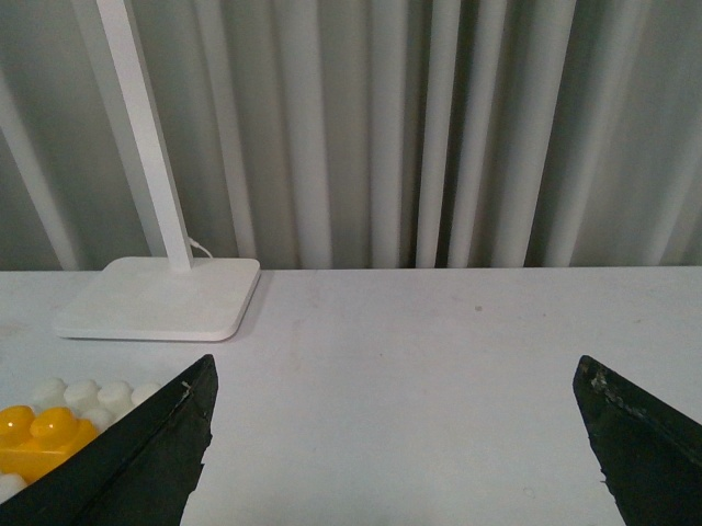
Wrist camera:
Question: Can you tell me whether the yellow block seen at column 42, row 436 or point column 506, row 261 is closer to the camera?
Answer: yellow block seen at column 42, row 436

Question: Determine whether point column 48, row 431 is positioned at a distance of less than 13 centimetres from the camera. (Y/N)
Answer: N

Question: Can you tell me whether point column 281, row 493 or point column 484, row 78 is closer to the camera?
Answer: point column 281, row 493

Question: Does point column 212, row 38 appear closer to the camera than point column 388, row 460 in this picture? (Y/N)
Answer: N

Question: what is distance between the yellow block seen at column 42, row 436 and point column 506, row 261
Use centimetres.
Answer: 53.3

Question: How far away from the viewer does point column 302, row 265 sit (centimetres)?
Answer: 64.6

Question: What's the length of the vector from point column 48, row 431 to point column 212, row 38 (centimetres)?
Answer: 41.8

